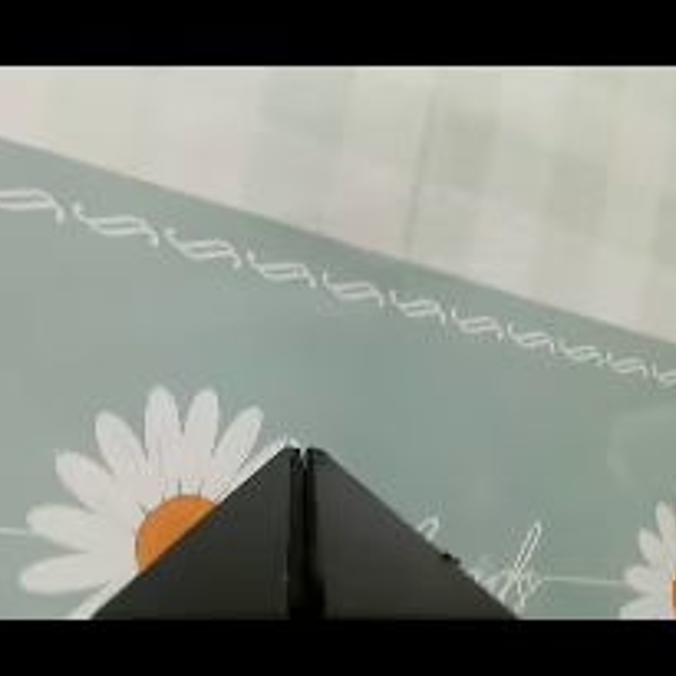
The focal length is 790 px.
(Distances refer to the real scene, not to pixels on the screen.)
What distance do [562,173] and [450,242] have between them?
7.7cm

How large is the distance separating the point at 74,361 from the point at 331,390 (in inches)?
4.22

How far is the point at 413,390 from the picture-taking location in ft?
1.171

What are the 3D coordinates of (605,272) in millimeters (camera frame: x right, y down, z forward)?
(138, -34, 413)

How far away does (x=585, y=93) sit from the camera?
0.401m

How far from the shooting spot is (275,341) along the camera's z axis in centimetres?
32.3

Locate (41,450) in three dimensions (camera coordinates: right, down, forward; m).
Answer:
(-0.106, 0.040, 0.278)

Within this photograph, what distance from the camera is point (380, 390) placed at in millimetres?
348

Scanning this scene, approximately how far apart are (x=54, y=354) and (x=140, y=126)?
0.089 metres

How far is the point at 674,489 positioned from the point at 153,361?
306 mm

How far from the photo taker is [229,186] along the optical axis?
1.020 feet

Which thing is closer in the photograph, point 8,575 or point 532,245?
point 8,575

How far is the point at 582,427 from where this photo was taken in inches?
16.10

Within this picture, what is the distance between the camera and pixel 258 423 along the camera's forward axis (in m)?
0.320

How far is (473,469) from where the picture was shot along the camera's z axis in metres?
0.374

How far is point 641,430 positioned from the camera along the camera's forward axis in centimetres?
43.1

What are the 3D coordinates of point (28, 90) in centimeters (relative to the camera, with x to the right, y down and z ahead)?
(-10.7, -8.6, 27.3)

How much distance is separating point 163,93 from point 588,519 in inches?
11.56

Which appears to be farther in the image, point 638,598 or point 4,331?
point 638,598

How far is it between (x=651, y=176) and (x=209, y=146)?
0.247 metres

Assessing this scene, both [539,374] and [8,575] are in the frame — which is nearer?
[8,575]
